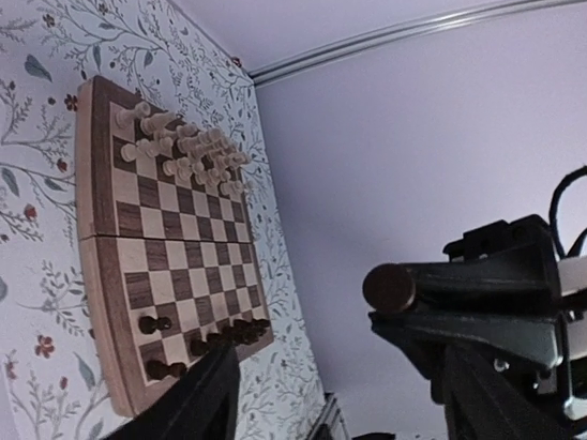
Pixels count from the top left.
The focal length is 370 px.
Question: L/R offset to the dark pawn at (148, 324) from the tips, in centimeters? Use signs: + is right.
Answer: -15.1

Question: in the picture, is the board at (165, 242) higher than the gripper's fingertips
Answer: yes

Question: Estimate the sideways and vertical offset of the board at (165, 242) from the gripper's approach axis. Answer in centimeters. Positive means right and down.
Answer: -16.4, 10.1

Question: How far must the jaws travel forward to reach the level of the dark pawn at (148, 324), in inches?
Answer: 4.3

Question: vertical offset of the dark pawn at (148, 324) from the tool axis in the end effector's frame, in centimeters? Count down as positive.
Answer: 12.2

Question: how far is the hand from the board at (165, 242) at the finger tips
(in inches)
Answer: 10.7

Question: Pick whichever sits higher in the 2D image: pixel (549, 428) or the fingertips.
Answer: the fingertips

